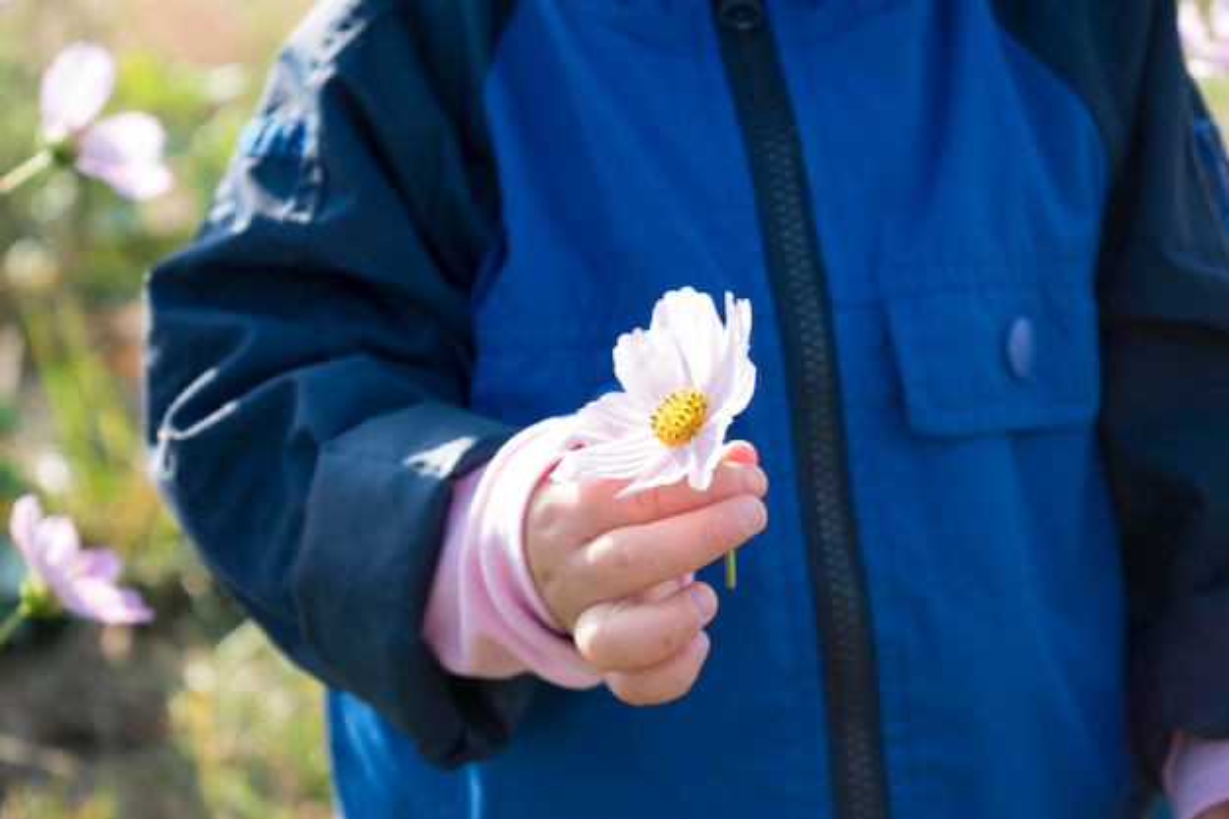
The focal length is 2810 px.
(1) What gripper opening do I need for the jacket pocket?
(A) 7 cm
(B) 3 cm
(C) 13 cm
(D) 26 cm
Solution: A
(2) How far away from the viewer does the white petal located at (615, 456) sit?
(A) 27 cm
(B) 70 cm
(C) 16 cm
(D) 43 cm
Solution: B
